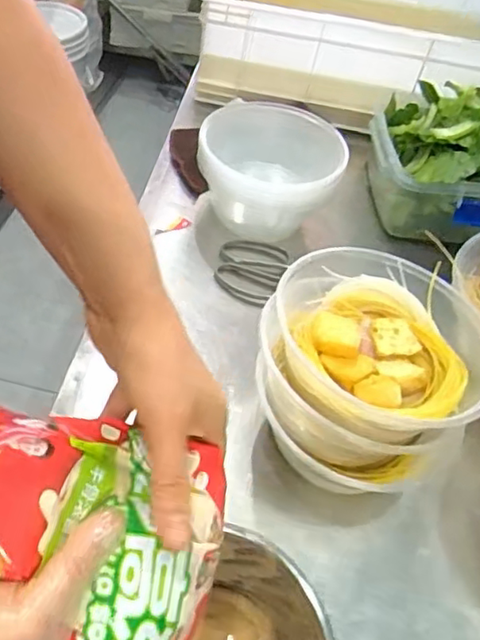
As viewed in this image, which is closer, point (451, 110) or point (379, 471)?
point (379, 471)

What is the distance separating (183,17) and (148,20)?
15.3 centimetres

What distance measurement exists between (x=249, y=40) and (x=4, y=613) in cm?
78.6

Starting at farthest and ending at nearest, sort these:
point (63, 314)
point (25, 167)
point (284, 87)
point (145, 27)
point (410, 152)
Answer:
point (145, 27)
point (63, 314)
point (284, 87)
point (410, 152)
point (25, 167)

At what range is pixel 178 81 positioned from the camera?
2341 millimetres

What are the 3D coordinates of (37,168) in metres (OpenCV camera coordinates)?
(-0.098, -0.074, 0.272)

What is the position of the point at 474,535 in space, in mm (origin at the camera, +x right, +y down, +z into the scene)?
(186, 170, 544)

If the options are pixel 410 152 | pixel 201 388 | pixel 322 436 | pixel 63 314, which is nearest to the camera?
pixel 201 388

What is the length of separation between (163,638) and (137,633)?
1.5 centimetres

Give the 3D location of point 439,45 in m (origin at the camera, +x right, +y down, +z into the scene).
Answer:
(0.269, -0.373, 0.803)

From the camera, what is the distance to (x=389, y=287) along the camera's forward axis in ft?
1.714

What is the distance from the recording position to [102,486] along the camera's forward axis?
0.988ft

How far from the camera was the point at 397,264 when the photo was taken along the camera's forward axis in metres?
0.534

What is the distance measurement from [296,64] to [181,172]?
0.862 feet

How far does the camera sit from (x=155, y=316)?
285mm

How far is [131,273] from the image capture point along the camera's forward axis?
0.925ft

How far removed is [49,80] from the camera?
26.3cm

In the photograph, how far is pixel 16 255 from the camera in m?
1.553

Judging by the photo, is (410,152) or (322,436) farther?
(410,152)

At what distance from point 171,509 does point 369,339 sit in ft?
0.913

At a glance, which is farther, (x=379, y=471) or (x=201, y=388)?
(x=379, y=471)

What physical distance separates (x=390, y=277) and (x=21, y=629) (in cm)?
39.1

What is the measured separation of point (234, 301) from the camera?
66.6 centimetres
